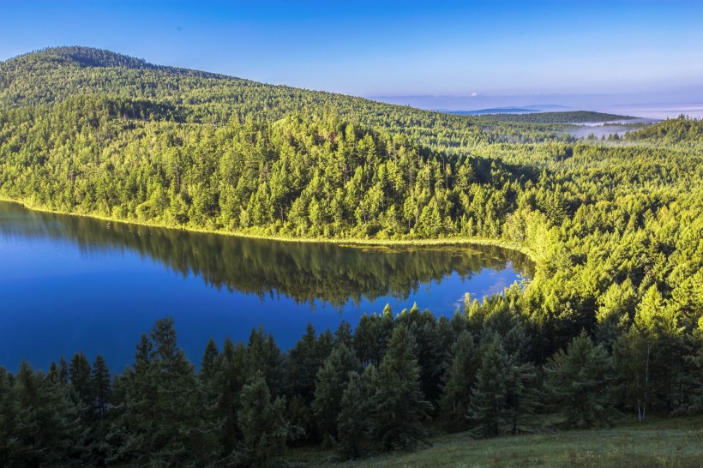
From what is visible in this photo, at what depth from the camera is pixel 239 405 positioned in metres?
35.2

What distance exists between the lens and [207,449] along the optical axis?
86.1 ft

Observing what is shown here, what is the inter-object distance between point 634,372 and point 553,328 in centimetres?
1742

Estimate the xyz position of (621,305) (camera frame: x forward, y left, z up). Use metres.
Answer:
(54.53, -32.63, -8.64)

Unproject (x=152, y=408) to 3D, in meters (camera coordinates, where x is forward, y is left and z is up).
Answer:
(24.09, 10.62, -9.30)

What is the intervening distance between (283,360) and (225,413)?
1070 cm

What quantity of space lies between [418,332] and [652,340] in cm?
2112

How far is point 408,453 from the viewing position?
31094mm

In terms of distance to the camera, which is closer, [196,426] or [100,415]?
[196,426]

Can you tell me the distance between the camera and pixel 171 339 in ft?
79.0

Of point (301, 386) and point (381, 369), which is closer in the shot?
point (381, 369)

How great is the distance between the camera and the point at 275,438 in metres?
29.0

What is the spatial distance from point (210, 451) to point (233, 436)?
6.37 m

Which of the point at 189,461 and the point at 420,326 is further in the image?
the point at 420,326

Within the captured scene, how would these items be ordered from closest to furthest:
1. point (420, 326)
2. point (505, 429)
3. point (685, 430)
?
point (685, 430) < point (505, 429) < point (420, 326)

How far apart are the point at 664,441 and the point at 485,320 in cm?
2646

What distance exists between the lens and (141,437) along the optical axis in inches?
941

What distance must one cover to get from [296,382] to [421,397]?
14627mm

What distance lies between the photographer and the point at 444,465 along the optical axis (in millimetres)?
25750

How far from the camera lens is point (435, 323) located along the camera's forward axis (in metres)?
54.0

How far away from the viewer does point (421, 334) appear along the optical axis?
159 feet

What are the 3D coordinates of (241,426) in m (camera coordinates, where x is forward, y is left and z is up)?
(29.14, 7.10, -12.41)

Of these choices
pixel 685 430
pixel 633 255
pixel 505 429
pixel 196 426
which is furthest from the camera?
pixel 633 255
